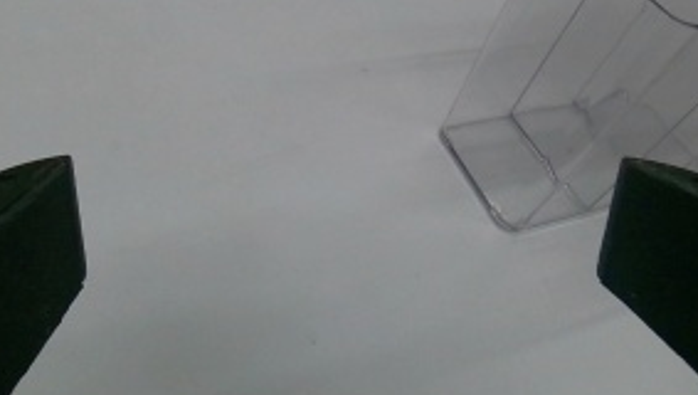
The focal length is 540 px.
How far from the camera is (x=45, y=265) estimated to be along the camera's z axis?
77mm

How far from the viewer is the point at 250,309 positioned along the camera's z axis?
6.95 inches

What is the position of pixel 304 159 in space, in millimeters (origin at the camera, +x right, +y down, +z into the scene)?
(-19, -16, 220)

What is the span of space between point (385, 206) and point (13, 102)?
6.08 inches

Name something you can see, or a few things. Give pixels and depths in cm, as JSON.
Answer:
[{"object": "container", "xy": [635, 60], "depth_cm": 15.3}]

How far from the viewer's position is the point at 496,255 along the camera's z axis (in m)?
0.213

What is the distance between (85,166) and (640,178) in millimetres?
179

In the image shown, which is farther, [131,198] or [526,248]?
[526,248]

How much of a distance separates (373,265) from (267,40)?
128 millimetres

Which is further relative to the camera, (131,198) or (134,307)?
(131,198)

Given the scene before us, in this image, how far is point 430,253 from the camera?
0.207 meters

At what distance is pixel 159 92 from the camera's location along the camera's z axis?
0.222 m

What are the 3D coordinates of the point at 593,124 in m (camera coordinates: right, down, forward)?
(0.076, -0.023, 0.173)

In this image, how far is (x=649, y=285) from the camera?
3.48 inches

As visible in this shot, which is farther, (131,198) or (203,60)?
(203,60)

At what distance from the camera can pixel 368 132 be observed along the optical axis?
237mm

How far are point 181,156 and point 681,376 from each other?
0.655 feet

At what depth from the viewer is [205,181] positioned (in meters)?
0.202
